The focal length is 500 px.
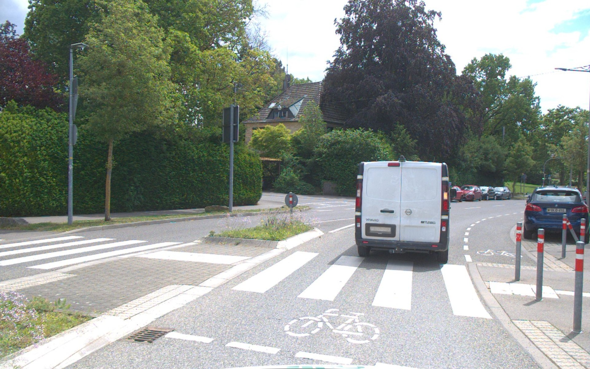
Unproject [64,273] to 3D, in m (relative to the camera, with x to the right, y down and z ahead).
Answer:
(-3.81, 1.42, 8.02)

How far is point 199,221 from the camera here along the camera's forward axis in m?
18.4

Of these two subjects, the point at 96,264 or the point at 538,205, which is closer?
the point at 96,264

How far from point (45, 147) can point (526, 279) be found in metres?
16.8

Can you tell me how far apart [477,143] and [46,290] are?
5986 cm

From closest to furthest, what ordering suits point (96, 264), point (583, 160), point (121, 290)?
1. point (121, 290)
2. point (96, 264)
3. point (583, 160)

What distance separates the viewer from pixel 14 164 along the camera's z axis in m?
17.5

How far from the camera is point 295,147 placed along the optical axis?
45.2 meters

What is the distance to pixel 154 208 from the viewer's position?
22747mm

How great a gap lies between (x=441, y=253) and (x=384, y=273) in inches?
54.0

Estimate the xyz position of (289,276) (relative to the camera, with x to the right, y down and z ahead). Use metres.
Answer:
(-0.16, 1.46, 8.04)

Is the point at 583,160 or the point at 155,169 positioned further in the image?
the point at 583,160

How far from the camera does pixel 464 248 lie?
40.2 ft

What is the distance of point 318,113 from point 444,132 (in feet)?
40.1

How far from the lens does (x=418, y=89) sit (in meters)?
47.2

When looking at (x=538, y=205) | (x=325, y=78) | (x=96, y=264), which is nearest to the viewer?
(x=96, y=264)

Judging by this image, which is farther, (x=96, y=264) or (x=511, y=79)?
(x=511, y=79)

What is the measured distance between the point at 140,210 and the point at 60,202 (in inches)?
150

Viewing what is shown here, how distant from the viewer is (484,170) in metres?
62.4

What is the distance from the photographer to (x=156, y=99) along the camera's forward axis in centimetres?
1635

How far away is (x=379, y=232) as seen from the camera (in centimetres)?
953

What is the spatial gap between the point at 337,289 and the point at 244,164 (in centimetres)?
2091

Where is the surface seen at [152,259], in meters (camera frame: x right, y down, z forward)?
(-2.75, 1.38, 9.24)
